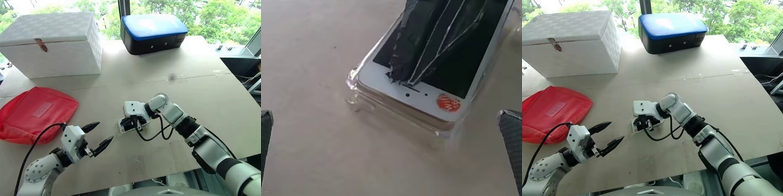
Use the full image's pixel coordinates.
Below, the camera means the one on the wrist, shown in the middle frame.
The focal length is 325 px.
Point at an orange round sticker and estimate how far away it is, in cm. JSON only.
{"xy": [448, 103], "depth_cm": 15.1}
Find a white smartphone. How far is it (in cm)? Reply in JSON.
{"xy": [426, 89], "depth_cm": 15.5}
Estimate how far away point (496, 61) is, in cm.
18.1
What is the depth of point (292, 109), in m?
0.156
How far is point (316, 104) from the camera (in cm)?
15.9
